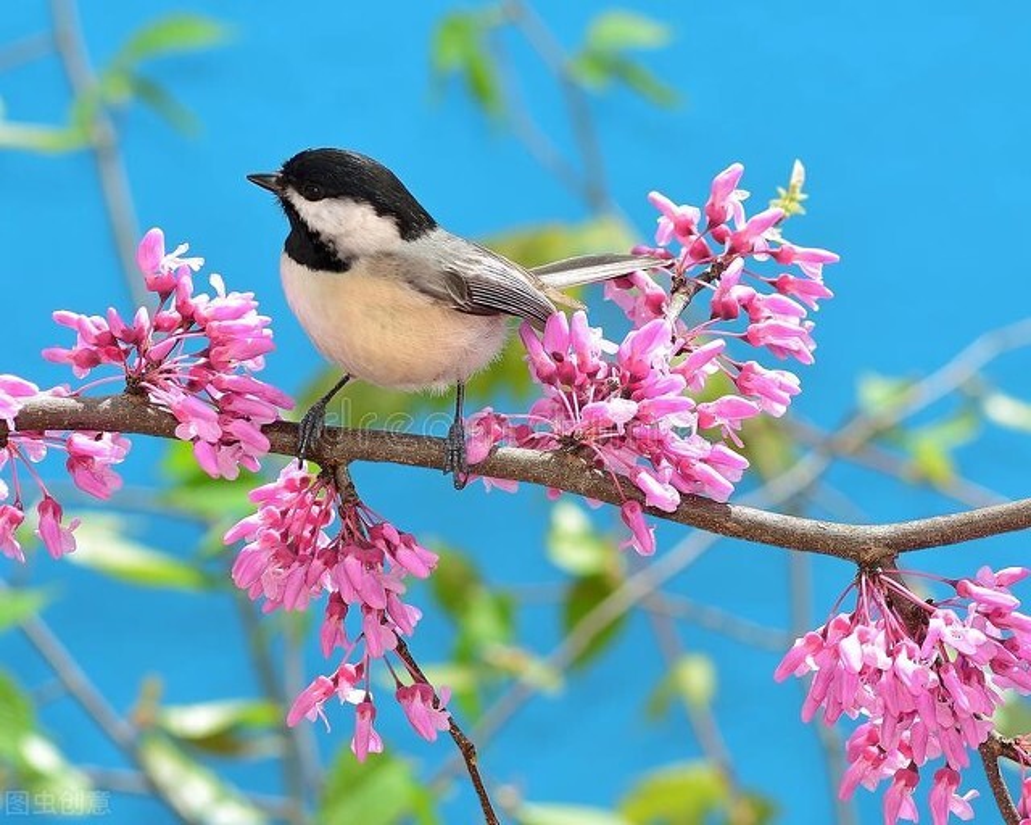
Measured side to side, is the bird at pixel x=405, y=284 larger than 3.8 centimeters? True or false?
True
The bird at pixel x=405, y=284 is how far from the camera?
44.8 centimeters
